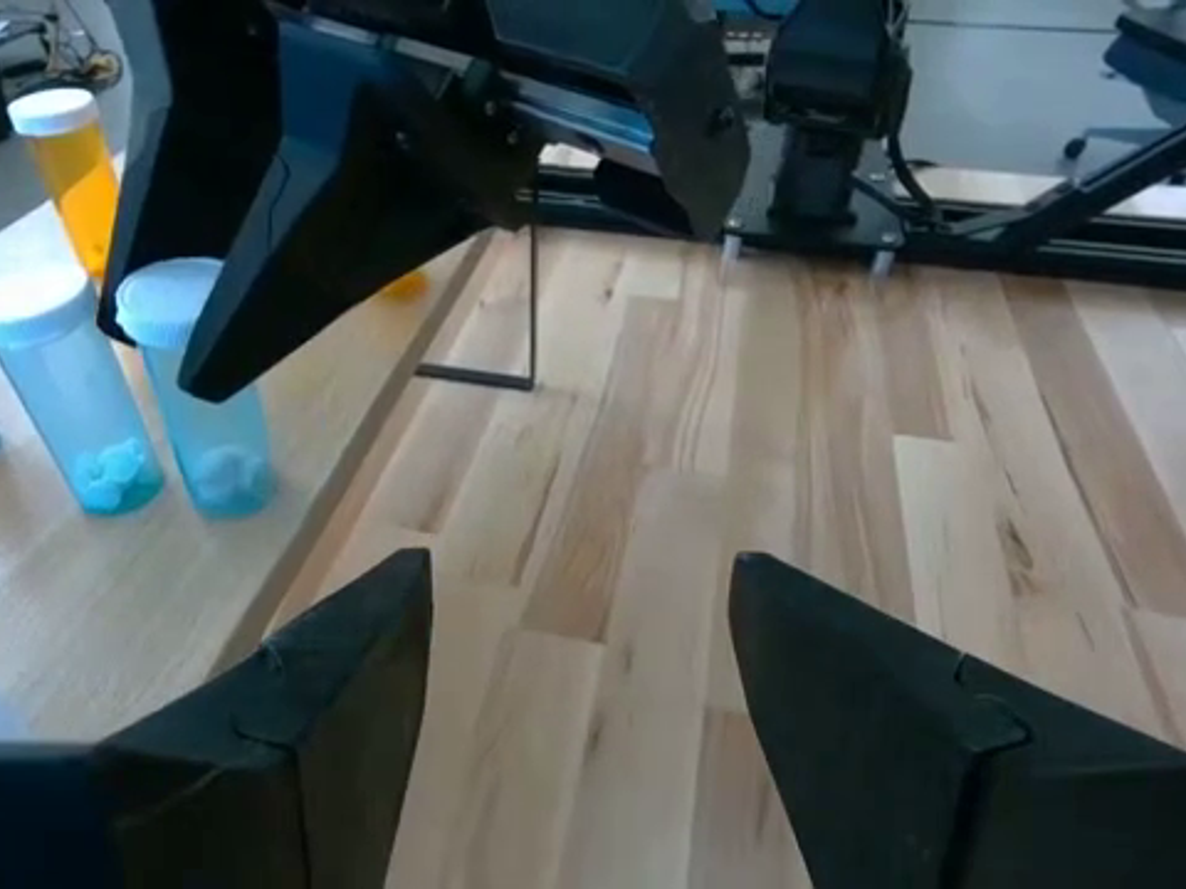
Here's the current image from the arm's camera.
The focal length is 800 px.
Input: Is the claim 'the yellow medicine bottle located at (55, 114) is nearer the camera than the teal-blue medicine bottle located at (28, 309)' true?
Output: no
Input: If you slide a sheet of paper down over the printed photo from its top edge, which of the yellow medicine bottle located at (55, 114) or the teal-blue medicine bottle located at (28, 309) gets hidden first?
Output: the yellow medicine bottle
